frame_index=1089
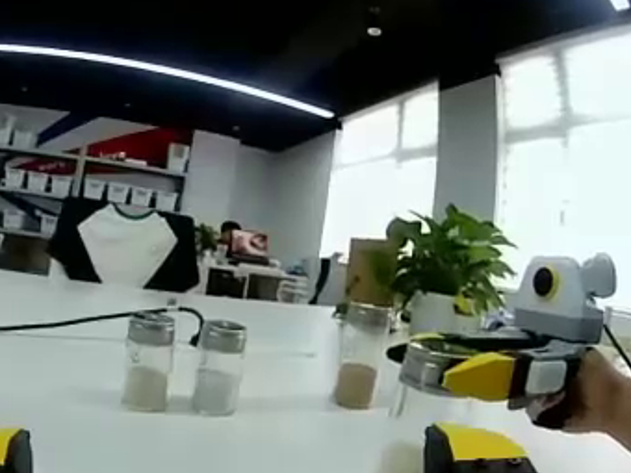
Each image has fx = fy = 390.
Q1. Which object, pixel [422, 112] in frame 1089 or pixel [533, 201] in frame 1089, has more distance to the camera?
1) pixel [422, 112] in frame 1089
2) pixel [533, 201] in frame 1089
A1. 1)

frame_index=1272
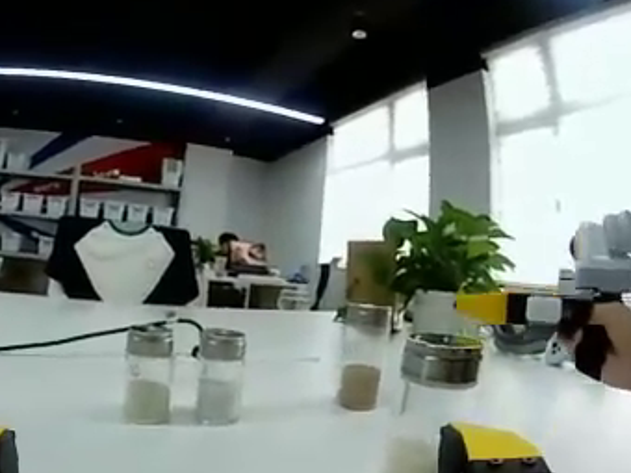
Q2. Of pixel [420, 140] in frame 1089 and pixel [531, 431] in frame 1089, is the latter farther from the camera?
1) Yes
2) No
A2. 2)

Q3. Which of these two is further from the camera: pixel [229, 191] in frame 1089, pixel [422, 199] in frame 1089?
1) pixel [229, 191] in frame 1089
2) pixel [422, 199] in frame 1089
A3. 1)

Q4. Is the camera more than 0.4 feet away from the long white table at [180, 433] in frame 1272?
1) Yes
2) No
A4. 1)

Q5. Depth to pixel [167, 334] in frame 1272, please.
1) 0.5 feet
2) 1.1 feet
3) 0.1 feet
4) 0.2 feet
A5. 2)

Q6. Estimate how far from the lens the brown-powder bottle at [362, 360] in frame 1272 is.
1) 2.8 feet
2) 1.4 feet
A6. 2)

